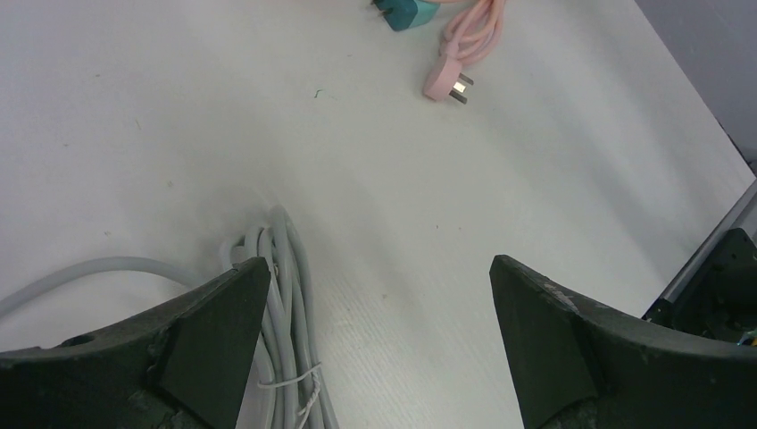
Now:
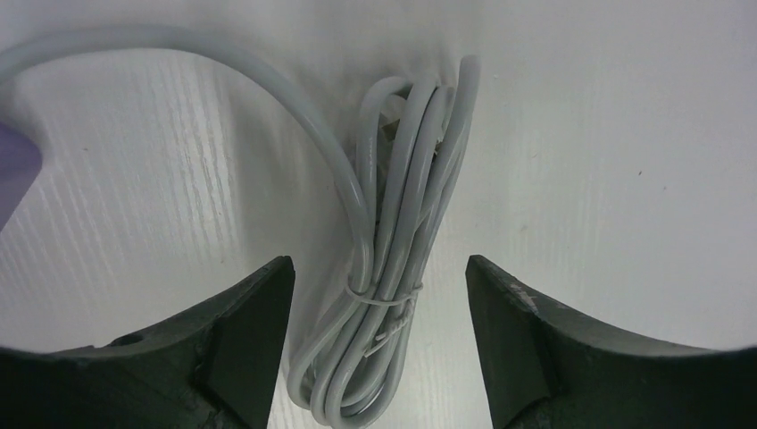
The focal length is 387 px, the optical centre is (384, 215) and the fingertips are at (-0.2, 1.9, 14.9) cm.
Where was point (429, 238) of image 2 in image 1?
[306, 326]
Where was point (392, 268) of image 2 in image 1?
[285, 353]
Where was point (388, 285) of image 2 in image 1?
[289, 368]
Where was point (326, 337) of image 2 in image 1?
[265, 421]
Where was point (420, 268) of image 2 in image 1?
[311, 350]
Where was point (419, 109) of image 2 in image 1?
[253, 249]
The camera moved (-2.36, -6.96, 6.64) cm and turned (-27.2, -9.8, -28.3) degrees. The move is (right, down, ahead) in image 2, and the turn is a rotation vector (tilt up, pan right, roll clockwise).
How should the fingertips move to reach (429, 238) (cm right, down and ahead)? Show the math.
Match in image 1: (306, 326)
Lens distortion: small
With the camera's turn undone = (306, 326) rotated by (27.2, 9.8, 28.3) degrees = (375, 112)
Parallax in y = 112 - 238 = -126 px
Pixels from centre = 112 - 215 = -103 px
Depth = (focal length * move down - pixels from centre * move ahead) / parallax = (387 * (-6.96) - (-103) * 6.64) / (-126) = (-2693.52 - (-683.92)) / (-126) = -2009.6 / (-126) = 15.9 cm
Right of the camera = (x - centre x) * depth / focal length = (429 - 384) * 15.9 / 387 = 1.8 cm
Down from the camera = (y - centre y) * depth / focal length = (238 - 215) * 15.9 / 387 = 0.9 cm
From the fingertips = (right, down, depth) - fingertips = (1.8, 0.9, 15.9) - (-0.2, 1.9, 14.9) = (2.0, -1.0, 1.0) cm
Between the fingers? maybe
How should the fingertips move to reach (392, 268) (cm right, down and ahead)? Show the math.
Match in image 1: (285, 353)
Lens distortion: small
With the camera's turn undone = (285, 353) rotated by (27.2, 9.8, 28.3) degrees = (347, 125)
Parallax in y = 125 - 268 = -143 px
Pixels from centre = 125 - 215 = -90 px
Depth = (focal length * move down - pixels from centre * move ahead) / parallax = (387 * (-6.96) - (-90) * 6.64) / (-143) = (-2693.52 - (-597.6)) / (-143) = -2095.92 / (-143) = 14.7 cm
Right of the camera = (x - centre x) * depth / focal length = (392 - 384) * 14.7 / 387 = 0.3 cm
Down from the camera = (y - centre y) * depth / focal length = (268 - 215) * 14.7 / 387 = 2.0 cm
From the fingertips = (right, down, depth) - fingertips = (0.3, 2.0, 14.7) - (-0.2, 1.9, 14.9) = (0.5, 0.1, -0.2) cm
Between the fingers? yes
